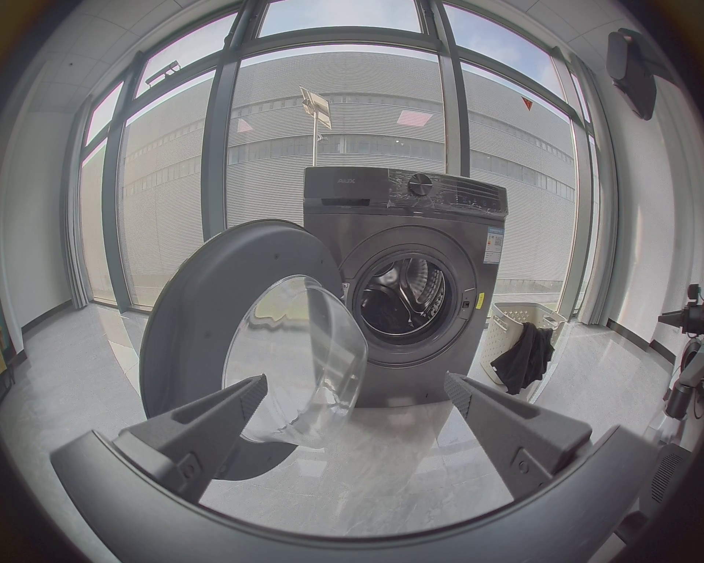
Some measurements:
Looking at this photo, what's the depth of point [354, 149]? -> Approximately 987 millimeters.
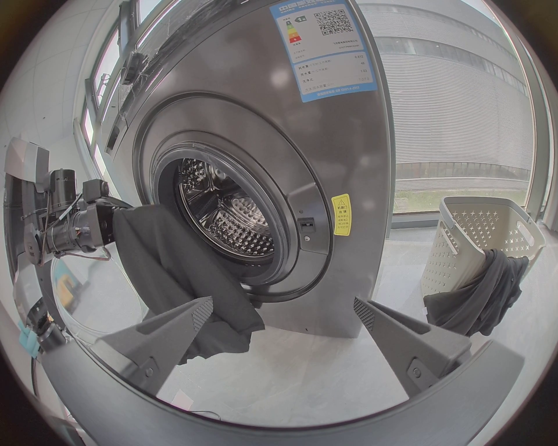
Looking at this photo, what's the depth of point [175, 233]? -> Approximately 188 millimeters.
